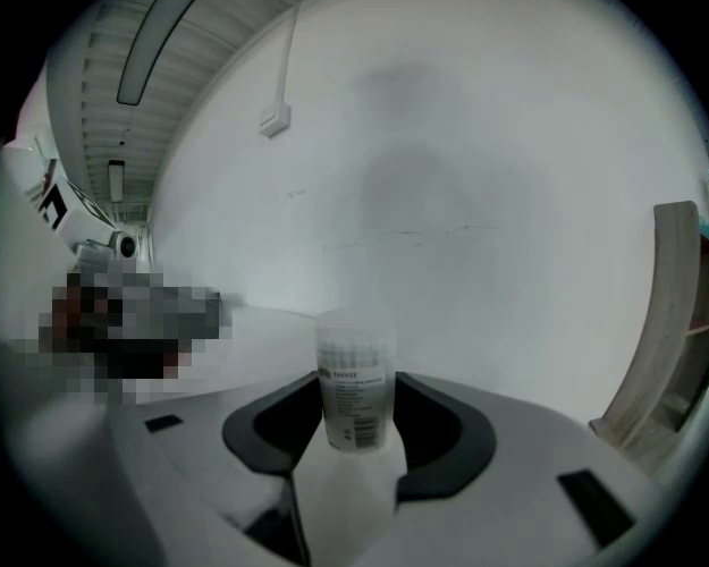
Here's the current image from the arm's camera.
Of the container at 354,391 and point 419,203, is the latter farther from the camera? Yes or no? Yes.
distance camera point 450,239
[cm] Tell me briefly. Along the camera's viewing axis, point 450,239 is 27.5 cm out.
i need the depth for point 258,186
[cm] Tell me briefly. Measured from the camera, point 258,186 is 44.1 cm away.
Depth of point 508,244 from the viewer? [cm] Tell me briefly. From where the picture was taken, point 508,244 is about 23.3 cm away.
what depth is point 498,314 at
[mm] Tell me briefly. Point 498,314 appears at a camera distance of 258 mm.
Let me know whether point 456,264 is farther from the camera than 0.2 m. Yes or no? Yes.
